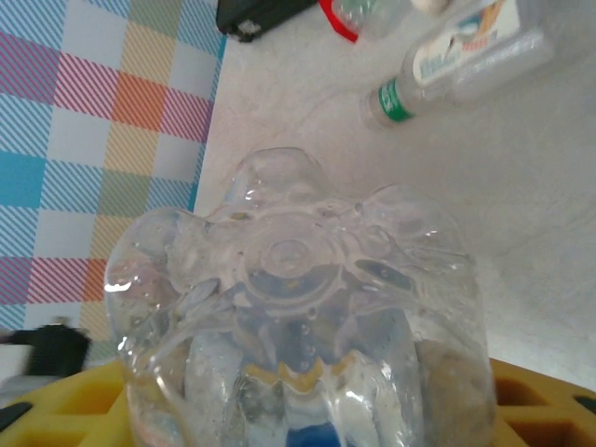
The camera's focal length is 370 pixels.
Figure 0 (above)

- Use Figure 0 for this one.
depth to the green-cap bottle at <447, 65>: 10 in.
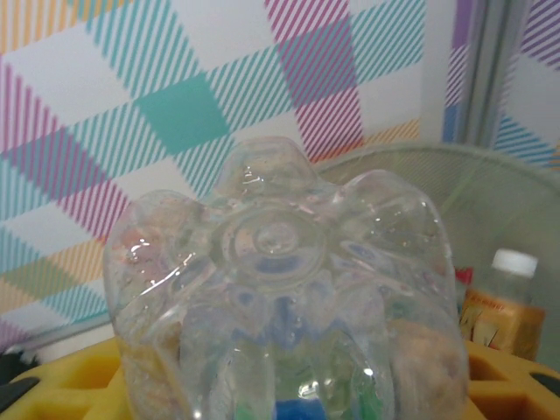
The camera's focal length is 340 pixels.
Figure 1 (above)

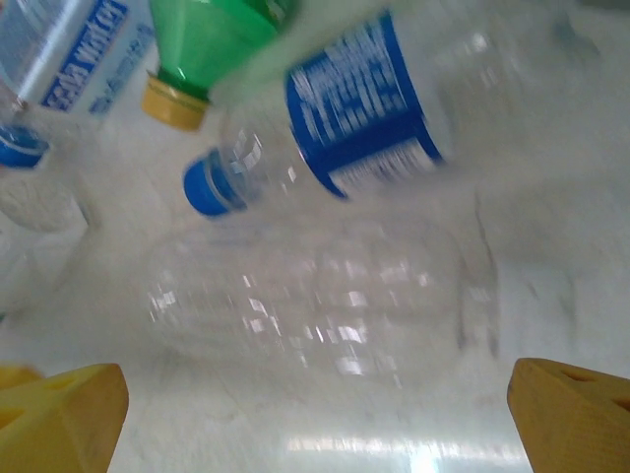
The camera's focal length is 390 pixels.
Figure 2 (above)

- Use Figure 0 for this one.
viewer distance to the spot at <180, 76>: 28 in.
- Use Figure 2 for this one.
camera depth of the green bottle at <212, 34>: 6 in.
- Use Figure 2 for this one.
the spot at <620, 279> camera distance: 5 in.
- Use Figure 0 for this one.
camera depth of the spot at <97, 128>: 25 in.
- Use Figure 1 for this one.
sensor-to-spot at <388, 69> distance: 17 in.
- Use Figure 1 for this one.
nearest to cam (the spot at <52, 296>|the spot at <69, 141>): The spot at <69, 141>.
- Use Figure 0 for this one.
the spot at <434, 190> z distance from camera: 13 in.
